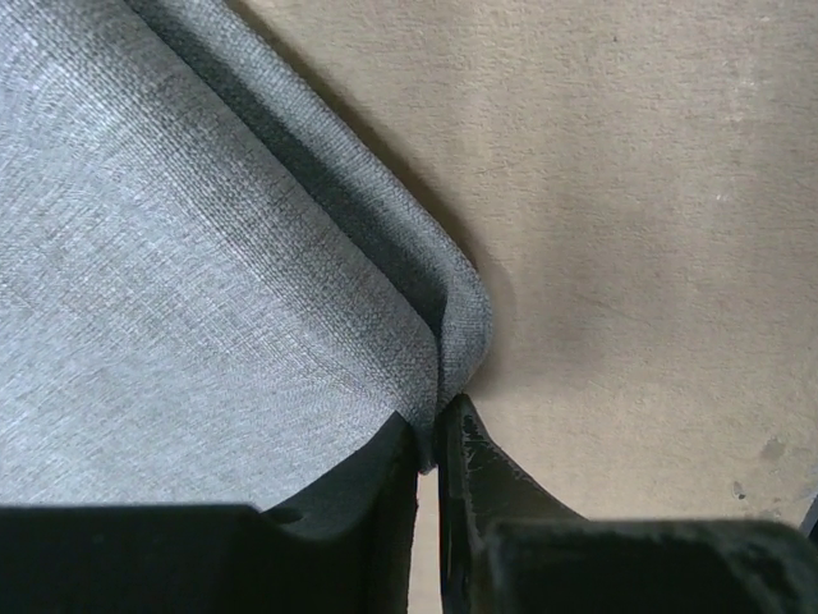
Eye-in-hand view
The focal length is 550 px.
Counting only the direction the gripper points, the napkin at (x=454, y=346) is ahead of the jaw tips by 0.007 meters.
To line the gripper up with the napkin at (x=454, y=346), it needs to move 0.005 meters right.
